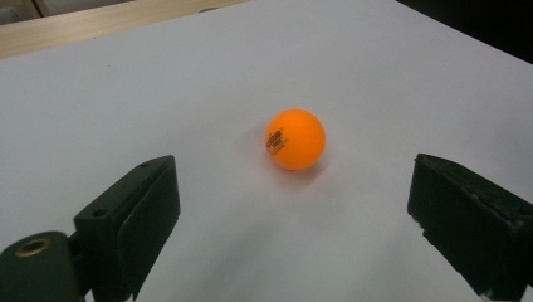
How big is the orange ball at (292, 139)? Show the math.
True size ≈ 3.8 cm
Edges: (264, 139), (324, 139)
Size in pixels = 324 - 264 = 60 px
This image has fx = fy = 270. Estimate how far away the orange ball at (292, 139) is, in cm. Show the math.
Distance from the camera = focal length · true size / size in pixels = 270 · 3.8 / 60 = 17.1 cm
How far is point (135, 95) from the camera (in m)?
0.21
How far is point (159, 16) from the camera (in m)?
0.34
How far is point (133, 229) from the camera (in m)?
0.07
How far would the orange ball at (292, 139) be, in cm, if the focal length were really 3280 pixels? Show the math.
Distance from the camera = focal length · true size / size in pixels = 3280 · 3.8 / 60 = 207.7 cm
